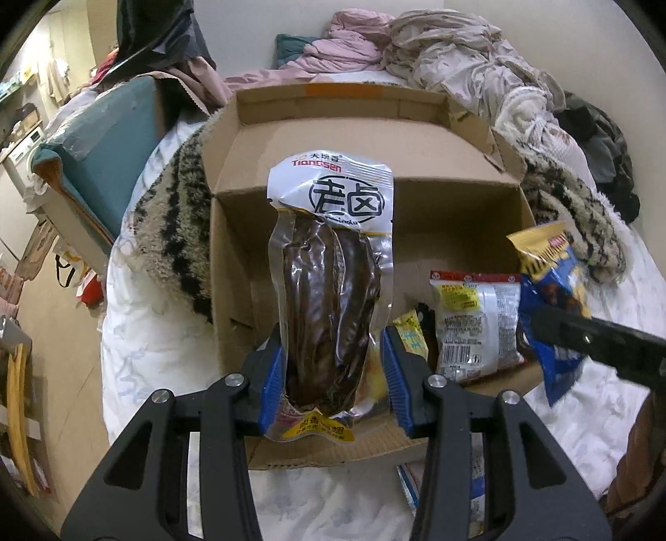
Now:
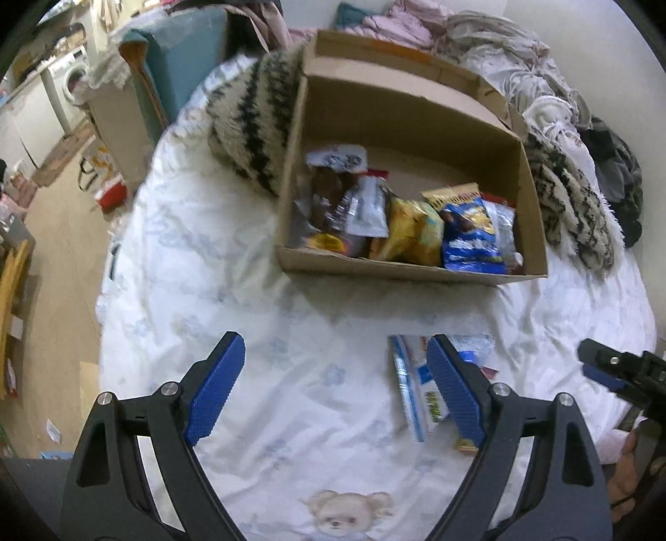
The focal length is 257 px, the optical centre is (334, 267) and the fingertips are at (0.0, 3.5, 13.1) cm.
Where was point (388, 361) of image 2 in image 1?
[395, 488]
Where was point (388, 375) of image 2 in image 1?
[397, 502]
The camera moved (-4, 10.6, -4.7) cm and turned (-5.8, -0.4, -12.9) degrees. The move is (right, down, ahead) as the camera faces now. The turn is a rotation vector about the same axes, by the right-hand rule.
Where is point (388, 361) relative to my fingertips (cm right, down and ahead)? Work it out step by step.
Same point in image 1: (395, 488)
Lens distortion: too large to triangulate
Depth by eye ≈ 23.0 cm
Right of the camera ≈ 5.1 cm
Down from the camera ≈ 9.0 cm
From the fingertips = (right, down, depth) − fingertips = (5.1, 9.0, 23.0) − (0.0, 3.5, 13.1) = (5.1, 5.5, 9.9) cm
Between the fingers? no
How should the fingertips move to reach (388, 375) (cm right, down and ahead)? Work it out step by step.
Same point in image 1: (397, 502)
Lens distortion: too large to triangulate
Depth by eye ≈ 22.3 cm
Right of the camera ≈ 5.1 cm
Down from the camera ≈ 10.2 cm
From the fingertips = (right, down, depth) − fingertips = (5.1, 10.2, 22.3) − (0.0, 3.5, 13.1) = (5.1, 6.7, 9.2) cm
Between the fingers? no
